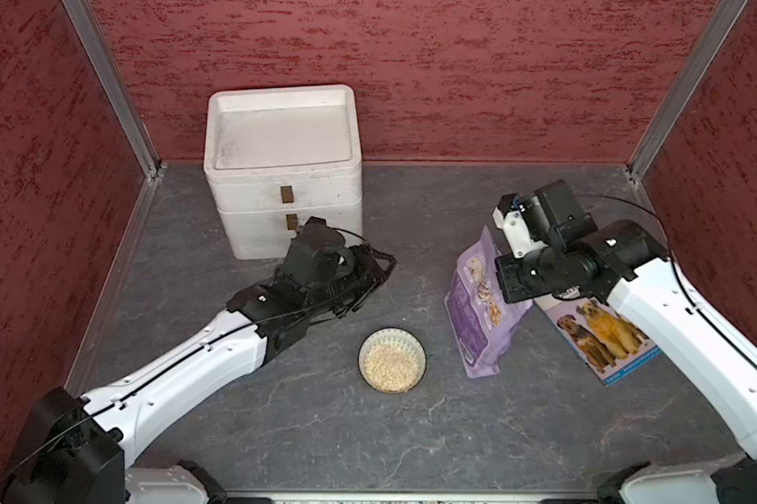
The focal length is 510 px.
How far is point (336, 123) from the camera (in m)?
0.97
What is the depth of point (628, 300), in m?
0.51
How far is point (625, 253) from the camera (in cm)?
52.3
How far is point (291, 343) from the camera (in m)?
0.60
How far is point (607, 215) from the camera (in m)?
1.14
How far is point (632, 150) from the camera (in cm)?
123.7
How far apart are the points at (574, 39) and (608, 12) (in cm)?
7.4
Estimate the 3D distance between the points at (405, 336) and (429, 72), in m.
0.54
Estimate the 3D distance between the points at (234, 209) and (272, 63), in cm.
32.6
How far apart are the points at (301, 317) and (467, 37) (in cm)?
67.3
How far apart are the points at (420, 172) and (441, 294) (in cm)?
33.8
